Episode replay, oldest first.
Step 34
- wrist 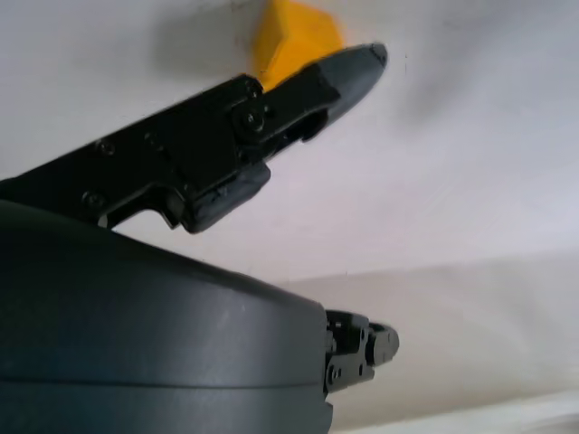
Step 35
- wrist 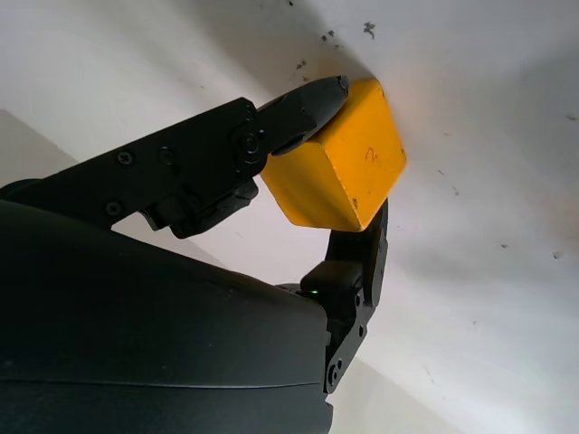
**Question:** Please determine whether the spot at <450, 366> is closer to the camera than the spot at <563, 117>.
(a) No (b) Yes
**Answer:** a

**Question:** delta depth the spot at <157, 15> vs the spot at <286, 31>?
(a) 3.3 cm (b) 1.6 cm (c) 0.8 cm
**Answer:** a

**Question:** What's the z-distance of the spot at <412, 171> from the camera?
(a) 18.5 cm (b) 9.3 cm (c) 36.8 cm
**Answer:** a

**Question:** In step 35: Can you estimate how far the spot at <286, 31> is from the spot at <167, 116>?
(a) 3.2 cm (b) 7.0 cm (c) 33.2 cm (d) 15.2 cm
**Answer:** d

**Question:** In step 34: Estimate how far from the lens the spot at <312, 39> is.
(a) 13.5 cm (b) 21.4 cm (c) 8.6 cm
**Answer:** b

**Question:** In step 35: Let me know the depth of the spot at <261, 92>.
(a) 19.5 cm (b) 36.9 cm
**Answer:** a

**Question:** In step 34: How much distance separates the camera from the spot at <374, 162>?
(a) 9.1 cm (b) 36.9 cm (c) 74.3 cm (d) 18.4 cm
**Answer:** b

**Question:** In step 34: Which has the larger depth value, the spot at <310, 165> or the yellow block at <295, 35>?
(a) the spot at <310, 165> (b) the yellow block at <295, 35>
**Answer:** a

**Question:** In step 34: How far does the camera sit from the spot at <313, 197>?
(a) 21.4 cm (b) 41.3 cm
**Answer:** b

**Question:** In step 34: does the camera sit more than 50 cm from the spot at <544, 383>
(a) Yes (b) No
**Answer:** a

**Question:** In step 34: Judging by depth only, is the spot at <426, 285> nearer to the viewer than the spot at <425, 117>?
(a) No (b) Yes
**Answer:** a

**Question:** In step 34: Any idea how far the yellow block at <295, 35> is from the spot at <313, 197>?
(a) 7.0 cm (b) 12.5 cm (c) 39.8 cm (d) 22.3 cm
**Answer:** d

